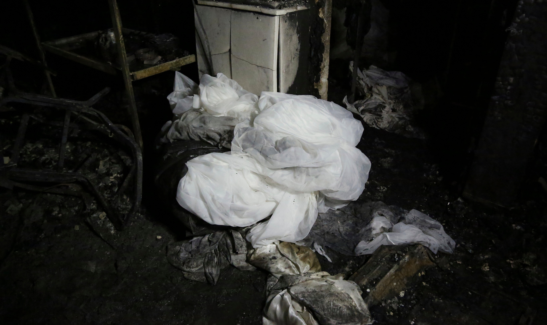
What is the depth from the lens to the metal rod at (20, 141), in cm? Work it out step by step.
Opposite edges: (26, 113), (13, 162)
Physical span parallel to the image plane ≈ 38.3 cm
Apparent span = sqrt((26 - 13)^2 + (162 - 113)^2) = 51 px
Focal length ≈ 360 px
Depth = focal length * physical span / apparent span = 360 * 38.3 / 51 = 270.4 cm
